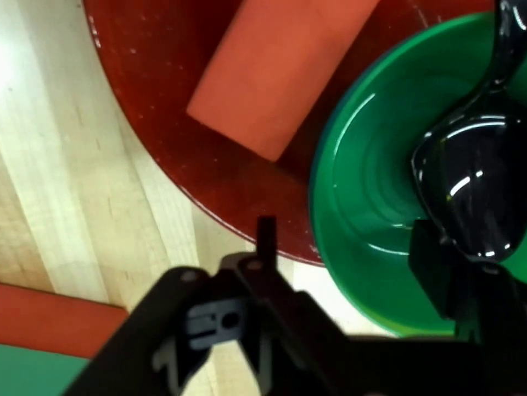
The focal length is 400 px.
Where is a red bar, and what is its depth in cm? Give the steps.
Pixel: (274, 82)
Edges: (230, 23), (326, 85)
Span in pixels = √((326 − 230)² + (85 − 23)²) = 114 px
True span ≈ 3.7 cm
Depth = focal length × true span ÷ span in pixels = 400 × 3.7 ÷ 114 = 13.0 cm
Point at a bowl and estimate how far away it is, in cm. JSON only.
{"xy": [370, 181], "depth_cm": 17.5}
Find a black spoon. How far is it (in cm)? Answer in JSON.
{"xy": [477, 181], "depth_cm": 15.7}
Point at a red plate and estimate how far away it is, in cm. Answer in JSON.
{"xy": [159, 82], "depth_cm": 15.0}
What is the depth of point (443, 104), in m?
0.16
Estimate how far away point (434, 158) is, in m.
0.15
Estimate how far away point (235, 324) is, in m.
0.12
